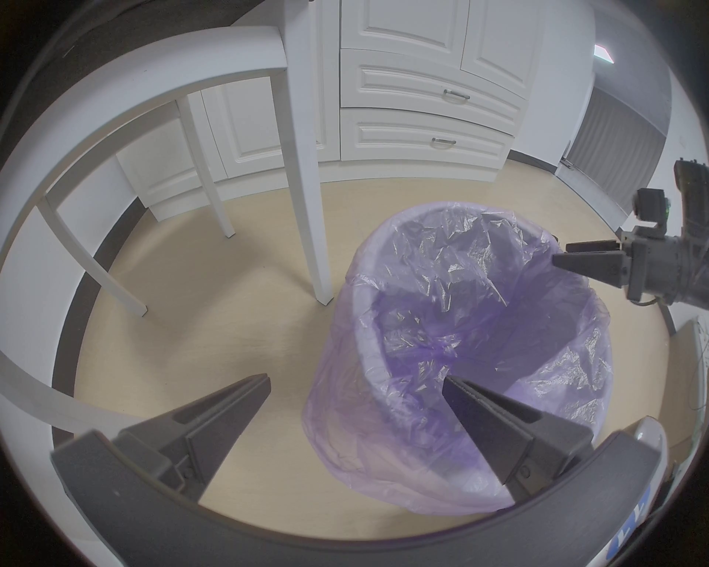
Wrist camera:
Estimate the distance between the camera and the spot at (294, 351). Answer in a sentence.
Answer:
From the viewpoint of this photo, the spot at (294, 351) is 31.5 cm away.
which one is more distant the spot at (373, 176) or the spot at (199, 374)
Answer in a sentence.
Answer:
Of the spot at (373, 176) and the spot at (199, 374), the more distant from the viewpoint is the spot at (373, 176).
Work out which of the spot at (212, 254) and the spot at (420, 182) is closer to the camera. Answer in a sentence.
Answer:
Comparing the spot at (212, 254) with the spot at (420, 182), the nearer to the camera is the spot at (212, 254).
quick q: the spot at (252, 310) farther from cam than the spot at (477, 179)? Reply YES or NO.
Answer:
NO
How far is the spot at (252, 310) located from the spot at (212, 254)? Answer in a sentence.
Answer:
Between the spot at (252, 310) and the spot at (212, 254), the distance is 24.5 cm.
How distant is the spot at (477, 179) from the spot at (420, 182)? Answer in a sentence.
Answer:
Going straight from the spot at (420, 182) to the spot at (477, 179) covers 35.1 cm.
What's the straight distance from the spot at (294, 351) over to the spot at (373, 176)? Answer in a sentence.
Answer:
The vector from the spot at (294, 351) to the spot at (373, 176) has a length of 68.4 cm.
